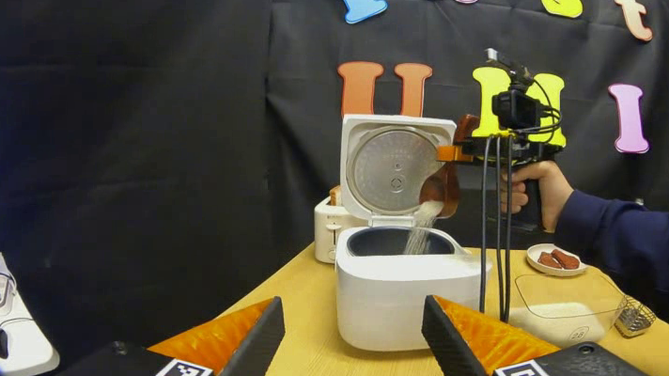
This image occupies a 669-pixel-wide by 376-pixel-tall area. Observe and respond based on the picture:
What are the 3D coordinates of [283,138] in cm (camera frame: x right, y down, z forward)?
(-19.1, -20.3, 108.0)

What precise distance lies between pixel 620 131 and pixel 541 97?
1.196 ft

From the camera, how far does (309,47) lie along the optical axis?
102.1cm

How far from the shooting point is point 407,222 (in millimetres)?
615

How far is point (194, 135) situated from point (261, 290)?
0.560m

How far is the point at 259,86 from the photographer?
101.5cm

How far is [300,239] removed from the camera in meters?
1.119

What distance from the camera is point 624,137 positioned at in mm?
683

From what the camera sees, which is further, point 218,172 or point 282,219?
point 282,219

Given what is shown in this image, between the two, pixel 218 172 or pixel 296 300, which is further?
pixel 218 172

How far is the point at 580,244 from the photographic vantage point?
27.9cm

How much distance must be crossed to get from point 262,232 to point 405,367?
814 millimetres

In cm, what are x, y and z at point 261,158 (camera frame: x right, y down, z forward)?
(-26.5, -11.8, 105.7)

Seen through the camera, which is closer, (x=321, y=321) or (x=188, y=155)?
(x=321, y=321)

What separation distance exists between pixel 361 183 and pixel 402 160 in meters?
0.099

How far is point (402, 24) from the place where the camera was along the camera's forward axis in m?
0.923

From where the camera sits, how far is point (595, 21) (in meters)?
0.655
